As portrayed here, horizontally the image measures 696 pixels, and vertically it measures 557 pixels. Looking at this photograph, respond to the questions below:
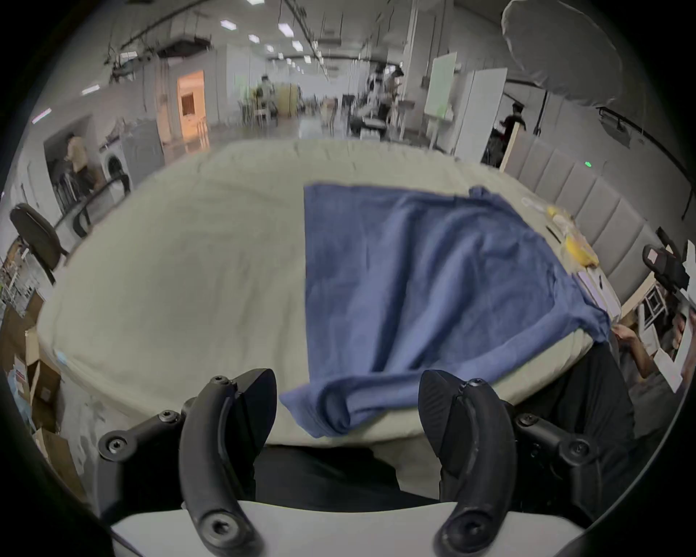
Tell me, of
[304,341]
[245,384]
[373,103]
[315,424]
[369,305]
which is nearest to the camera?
[245,384]

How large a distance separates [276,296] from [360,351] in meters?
0.109

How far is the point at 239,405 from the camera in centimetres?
6.6

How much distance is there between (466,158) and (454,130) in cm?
79.1

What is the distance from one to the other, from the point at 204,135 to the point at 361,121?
169.06 inches

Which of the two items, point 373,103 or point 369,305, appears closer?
point 369,305

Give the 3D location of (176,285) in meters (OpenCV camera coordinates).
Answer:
(-0.226, 0.009, 0.211)

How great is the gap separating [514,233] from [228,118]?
23.842 feet

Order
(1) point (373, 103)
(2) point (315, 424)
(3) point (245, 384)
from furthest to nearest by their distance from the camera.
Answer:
(1) point (373, 103)
(2) point (315, 424)
(3) point (245, 384)

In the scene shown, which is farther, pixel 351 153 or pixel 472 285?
pixel 351 153

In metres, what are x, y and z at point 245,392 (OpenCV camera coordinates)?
(-0.044, 0.049, 0.073)

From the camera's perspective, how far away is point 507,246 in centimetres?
34.6

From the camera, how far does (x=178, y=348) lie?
0.526 ft

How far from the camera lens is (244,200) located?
1.177 feet

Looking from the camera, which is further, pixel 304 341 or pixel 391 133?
pixel 391 133

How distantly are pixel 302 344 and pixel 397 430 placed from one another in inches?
4.67

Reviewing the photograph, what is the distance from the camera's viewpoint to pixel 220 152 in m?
0.656

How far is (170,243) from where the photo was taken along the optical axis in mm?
263

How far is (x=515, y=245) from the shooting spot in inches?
13.97

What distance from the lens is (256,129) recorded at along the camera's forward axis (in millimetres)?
3760

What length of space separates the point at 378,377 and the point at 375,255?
0.165 meters

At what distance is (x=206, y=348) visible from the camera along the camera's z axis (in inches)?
6.60

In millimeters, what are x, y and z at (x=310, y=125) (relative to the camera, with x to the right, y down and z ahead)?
(-915, -3730, 4047)
